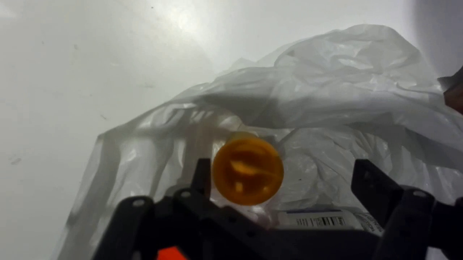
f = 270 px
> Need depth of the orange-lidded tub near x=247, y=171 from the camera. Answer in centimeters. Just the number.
18.8
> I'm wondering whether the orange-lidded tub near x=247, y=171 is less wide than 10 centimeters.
Yes.
